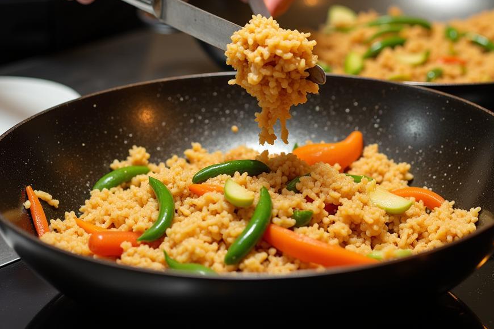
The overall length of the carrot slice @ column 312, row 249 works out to eight centimetres.
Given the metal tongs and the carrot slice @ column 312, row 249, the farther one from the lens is the metal tongs.
